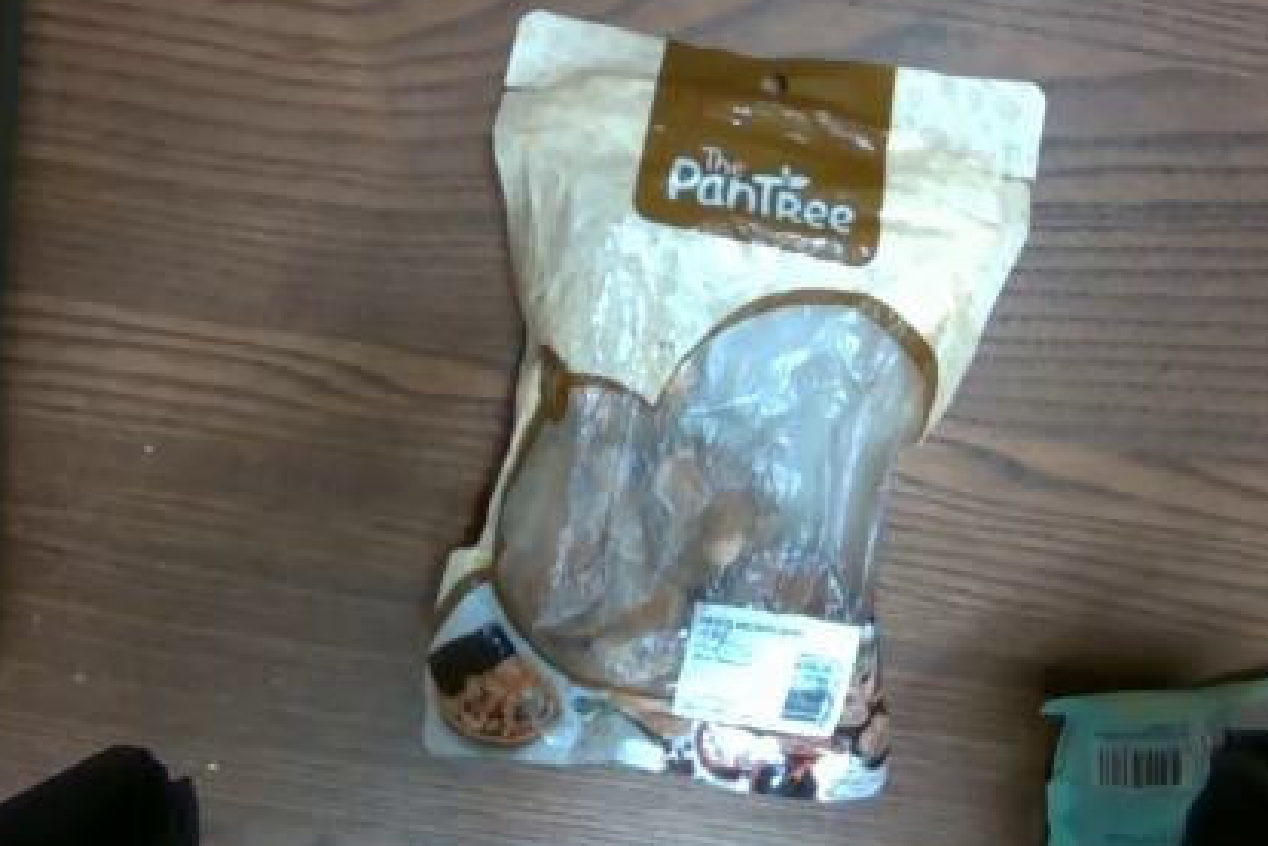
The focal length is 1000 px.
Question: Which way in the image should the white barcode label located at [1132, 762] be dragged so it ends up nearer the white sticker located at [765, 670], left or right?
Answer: Left

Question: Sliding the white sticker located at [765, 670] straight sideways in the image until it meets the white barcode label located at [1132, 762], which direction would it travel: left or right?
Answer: Right

